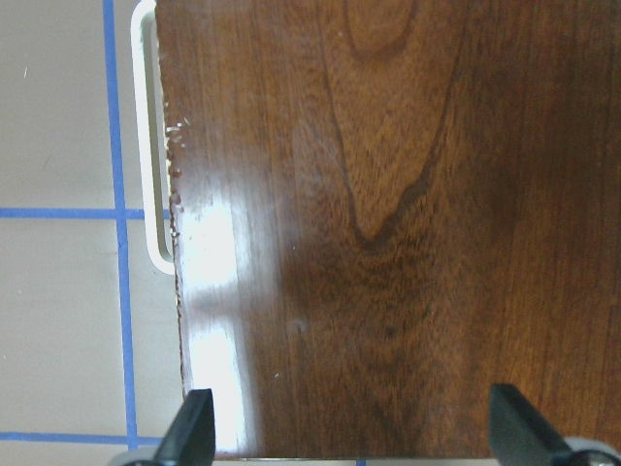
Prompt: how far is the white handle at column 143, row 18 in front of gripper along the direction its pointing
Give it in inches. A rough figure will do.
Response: 5 in in the pointing direction.

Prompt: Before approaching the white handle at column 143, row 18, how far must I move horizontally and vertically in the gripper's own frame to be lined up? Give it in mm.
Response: The alignment correction needed for the white handle at column 143, row 18 in the gripper's frame is 114 mm left and 172 mm up.

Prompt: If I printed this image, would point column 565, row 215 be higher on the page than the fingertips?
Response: Yes.

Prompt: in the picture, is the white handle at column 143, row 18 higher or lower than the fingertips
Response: The white handle at column 143, row 18 is higher in the picture.

